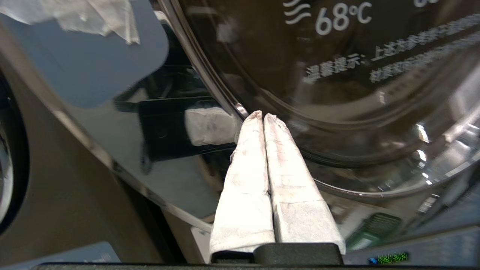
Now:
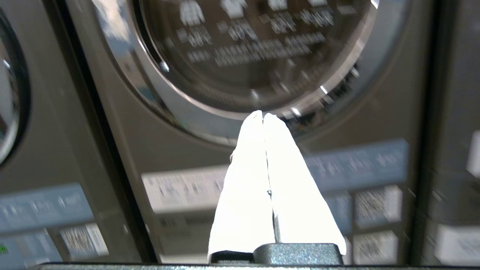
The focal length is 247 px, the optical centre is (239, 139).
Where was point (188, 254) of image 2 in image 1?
out of view
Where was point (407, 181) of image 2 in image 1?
out of view
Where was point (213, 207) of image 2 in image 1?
hidden
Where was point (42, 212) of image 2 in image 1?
out of view
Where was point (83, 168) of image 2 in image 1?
[95, 220]
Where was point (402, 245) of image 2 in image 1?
out of view
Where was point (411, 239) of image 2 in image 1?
out of view
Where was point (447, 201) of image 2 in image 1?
out of view
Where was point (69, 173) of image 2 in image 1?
[76, 229]
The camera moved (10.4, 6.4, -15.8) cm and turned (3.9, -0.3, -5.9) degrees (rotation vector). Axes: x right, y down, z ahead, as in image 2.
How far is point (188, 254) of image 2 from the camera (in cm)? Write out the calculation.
Same point in image 1: out of view, so can't triangulate
Depth ≈ 59.4 cm
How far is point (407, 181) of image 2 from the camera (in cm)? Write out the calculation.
Same point in image 1: out of view, so can't triangulate
Depth ≈ 53.9 cm
